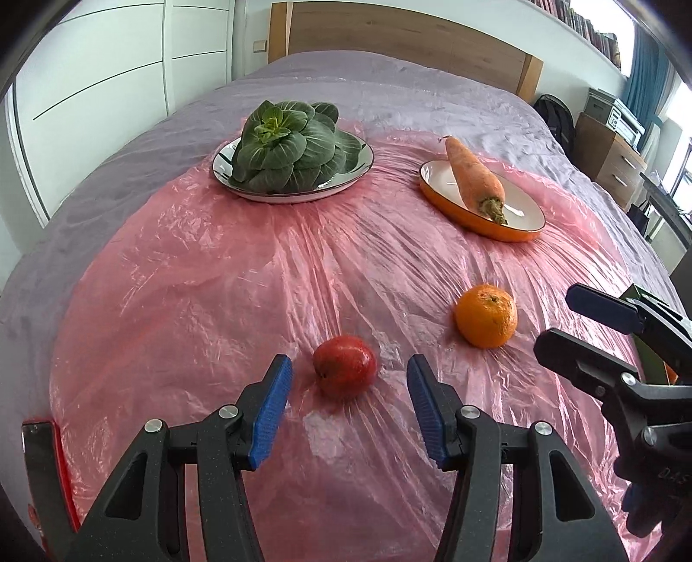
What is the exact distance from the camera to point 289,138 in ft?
0.656

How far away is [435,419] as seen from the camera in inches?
3.02

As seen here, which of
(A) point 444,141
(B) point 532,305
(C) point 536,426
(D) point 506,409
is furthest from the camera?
(A) point 444,141

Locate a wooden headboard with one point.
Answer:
[389,34]

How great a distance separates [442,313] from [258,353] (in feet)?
0.398

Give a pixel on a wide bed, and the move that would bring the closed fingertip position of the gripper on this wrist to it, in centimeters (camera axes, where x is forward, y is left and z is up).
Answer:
[411, 86], offset (63.2, -24.3, 81.5)

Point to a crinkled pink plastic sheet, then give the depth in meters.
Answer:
(216, 281), 0.154 meters

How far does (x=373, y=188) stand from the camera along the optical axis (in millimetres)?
267

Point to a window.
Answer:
(679, 113)

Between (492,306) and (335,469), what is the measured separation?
0.132 m

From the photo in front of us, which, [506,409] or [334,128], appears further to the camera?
[334,128]

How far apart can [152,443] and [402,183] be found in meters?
0.313

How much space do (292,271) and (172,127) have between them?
18.81 inches

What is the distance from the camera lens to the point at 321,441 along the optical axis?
114 mm

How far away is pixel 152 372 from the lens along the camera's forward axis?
11.0cm

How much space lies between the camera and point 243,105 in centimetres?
44.1

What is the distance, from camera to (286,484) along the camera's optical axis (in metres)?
0.095

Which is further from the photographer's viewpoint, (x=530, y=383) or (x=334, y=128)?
(x=334, y=128)

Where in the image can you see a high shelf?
[578,25]

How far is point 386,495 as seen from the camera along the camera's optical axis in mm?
102

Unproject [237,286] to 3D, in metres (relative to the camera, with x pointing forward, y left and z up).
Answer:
(0.155, 0.068, 0.004)

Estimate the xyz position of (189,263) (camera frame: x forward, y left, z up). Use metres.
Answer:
(0.157, 0.107, 0.020)

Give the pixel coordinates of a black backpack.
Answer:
(558, 117)
